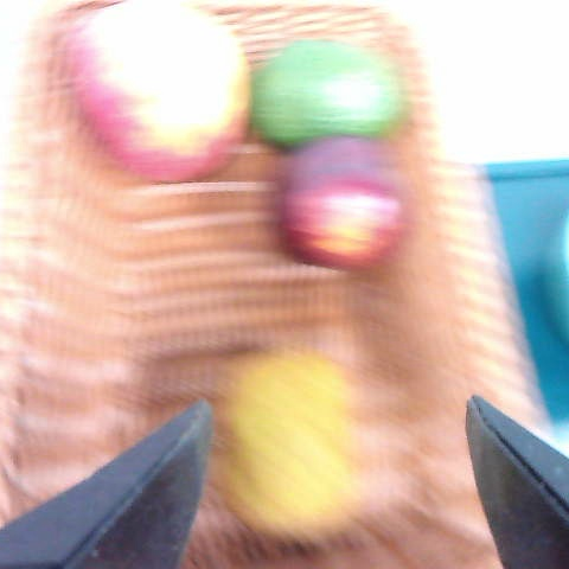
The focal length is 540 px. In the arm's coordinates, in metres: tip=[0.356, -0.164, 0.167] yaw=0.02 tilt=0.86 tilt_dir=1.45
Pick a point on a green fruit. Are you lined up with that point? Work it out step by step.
Green fruit: pixel (326, 91)
Going straight down, the gripper lands at: (305, 476)
Error right in the picture ~ 0.003 m
Error up in the picture ~ 0.173 m
Picture right, in the arm's axes = (cos(yaw), sin(yaw)) = (cos(0.02), sin(0.02)) = (1.000, 0.020)
Picture up, in the arm's axes = (-sin(yaw), cos(yaw)) = (-0.020, 1.000)
Move = error right * picture right + error up * picture up = 0.003 * (1.000, 0.020) + 0.173 * (-0.020, 1.000) = (0.000, 0.173) m
Target = tip + move = (0.356, -0.164) + (0.000, 0.173) = (0.356, 0.009) m
Length of the move = sqrt(0.000**2 + 0.173**2) = 0.173 m
Lined up (within 0.02 m)? 0.173 >= 0.02, so no
